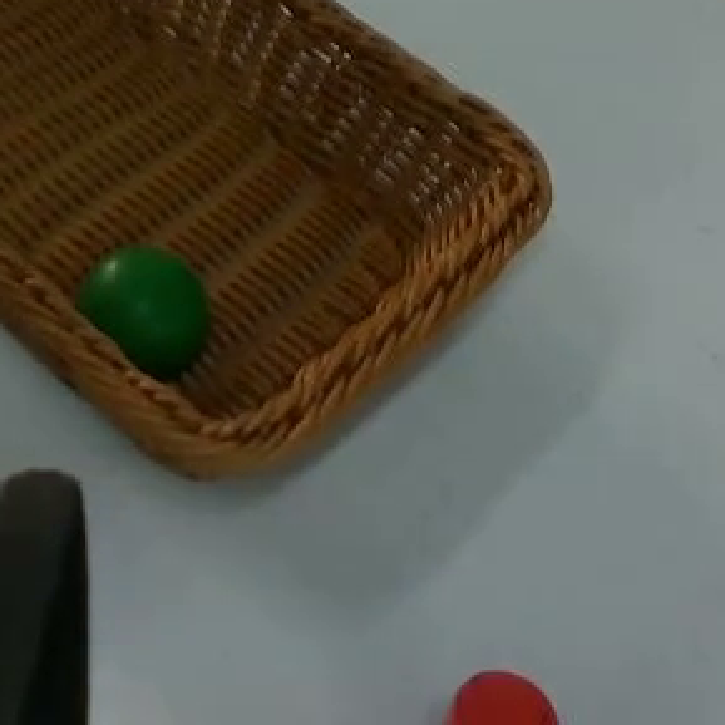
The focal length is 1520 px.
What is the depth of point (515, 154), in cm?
53.5
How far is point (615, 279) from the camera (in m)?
0.58
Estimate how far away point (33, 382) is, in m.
0.53
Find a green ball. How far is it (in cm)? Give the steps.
Location: (141, 297)
Opposite edges: (103, 259), (199, 351)
Size in pixels = √((199 − 103)² + (351 − 259)²) = 133 px
Real size ≈ 4.3 cm
Distance = focal length × real size / size in pixels = 1520 × 4.3 / 133 = 49.1 cm
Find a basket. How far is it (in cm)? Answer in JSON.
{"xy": [63, 71], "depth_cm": 61.7}
